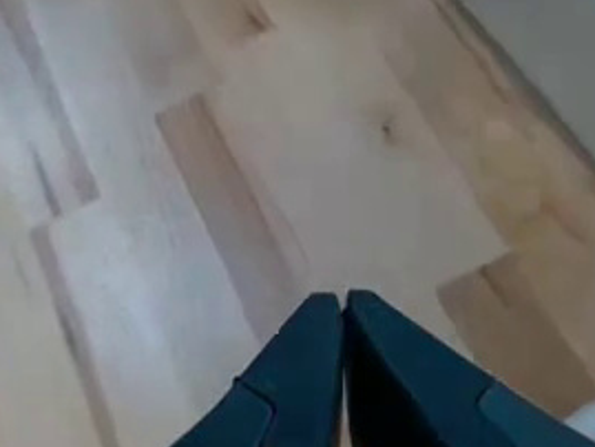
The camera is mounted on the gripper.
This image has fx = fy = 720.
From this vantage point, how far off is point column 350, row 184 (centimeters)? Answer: 38.2
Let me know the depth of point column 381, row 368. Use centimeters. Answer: 8.1
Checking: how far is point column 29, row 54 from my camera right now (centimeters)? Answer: 42.8
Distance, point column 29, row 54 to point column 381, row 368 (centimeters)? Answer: 40.6
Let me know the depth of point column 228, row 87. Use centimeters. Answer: 41.0
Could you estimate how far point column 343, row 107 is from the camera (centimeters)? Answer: 40.1
